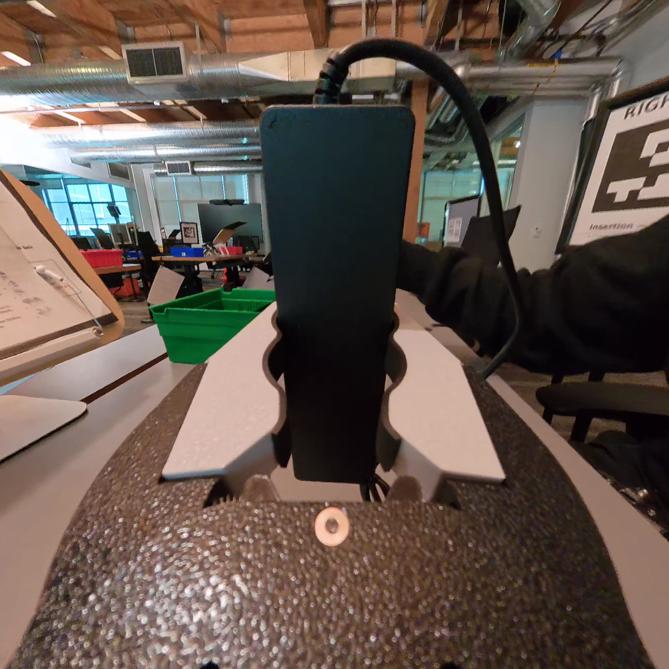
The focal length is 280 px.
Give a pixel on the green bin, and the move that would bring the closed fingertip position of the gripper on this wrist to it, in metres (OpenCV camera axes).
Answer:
(202, 325), offset (-0.214, 0.001, 0.303)

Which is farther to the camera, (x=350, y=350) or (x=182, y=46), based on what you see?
(x=182, y=46)

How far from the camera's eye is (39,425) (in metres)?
0.326

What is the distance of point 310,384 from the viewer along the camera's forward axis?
0.123 m

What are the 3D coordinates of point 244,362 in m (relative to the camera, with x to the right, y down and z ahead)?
(-0.030, 0.009, 0.094)

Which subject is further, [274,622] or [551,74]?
[551,74]

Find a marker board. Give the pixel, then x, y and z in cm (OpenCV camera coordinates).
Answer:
[633, 170], at (58.9, -32.3, 55.2)

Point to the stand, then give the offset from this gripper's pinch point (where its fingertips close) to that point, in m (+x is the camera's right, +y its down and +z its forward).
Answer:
[47, 282], offset (-0.326, -0.045, 0.166)

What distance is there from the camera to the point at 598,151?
1.980 ft

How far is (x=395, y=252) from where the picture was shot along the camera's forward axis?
3.85 inches

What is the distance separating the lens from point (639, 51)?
2.635m

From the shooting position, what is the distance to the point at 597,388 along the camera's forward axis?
445 mm

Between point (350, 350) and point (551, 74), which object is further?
point (551, 74)

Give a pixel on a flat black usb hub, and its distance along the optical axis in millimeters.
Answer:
(336, 235), 96 millimeters

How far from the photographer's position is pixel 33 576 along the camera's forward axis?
18.1cm

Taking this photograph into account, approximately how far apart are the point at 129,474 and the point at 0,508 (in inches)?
11.84

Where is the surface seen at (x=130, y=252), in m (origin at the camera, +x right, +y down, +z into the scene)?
(-3.166, -1.266, 4.349)

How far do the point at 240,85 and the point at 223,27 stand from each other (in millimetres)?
912

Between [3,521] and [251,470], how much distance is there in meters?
0.301

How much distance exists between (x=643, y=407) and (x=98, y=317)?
757 millimetres

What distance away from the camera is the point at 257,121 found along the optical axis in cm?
495.2
